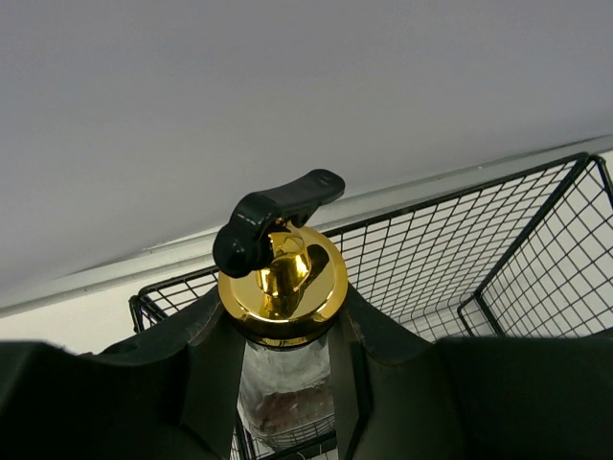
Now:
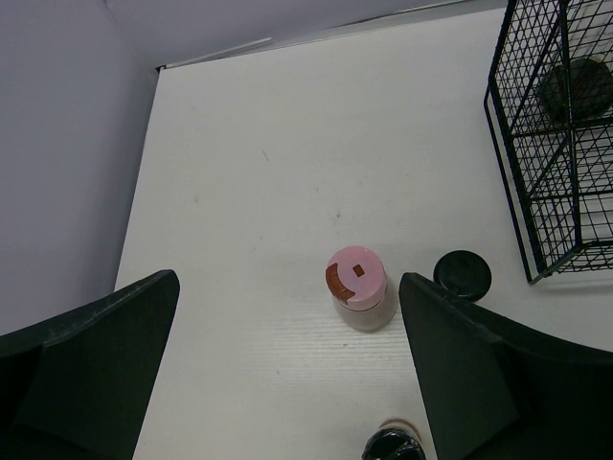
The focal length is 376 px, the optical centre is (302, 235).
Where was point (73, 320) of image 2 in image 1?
on the gripper
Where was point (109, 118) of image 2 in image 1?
out of view
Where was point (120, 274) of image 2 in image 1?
out of view
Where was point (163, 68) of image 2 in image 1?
out of view
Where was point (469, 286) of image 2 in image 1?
out of view
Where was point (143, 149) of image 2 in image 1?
out of view
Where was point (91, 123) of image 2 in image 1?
out of view
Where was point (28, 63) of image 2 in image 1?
out of view
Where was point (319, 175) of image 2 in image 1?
out of view
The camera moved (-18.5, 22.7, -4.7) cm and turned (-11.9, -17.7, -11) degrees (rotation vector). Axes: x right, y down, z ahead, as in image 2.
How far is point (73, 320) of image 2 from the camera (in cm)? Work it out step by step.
In image 1: it moves with the camera, so can't triangulate
Depth ≈ 9.2 cm
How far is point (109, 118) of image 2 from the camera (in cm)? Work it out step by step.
In image 1: out of view, so can't triangulate
Depth ≈ 52.4 cm
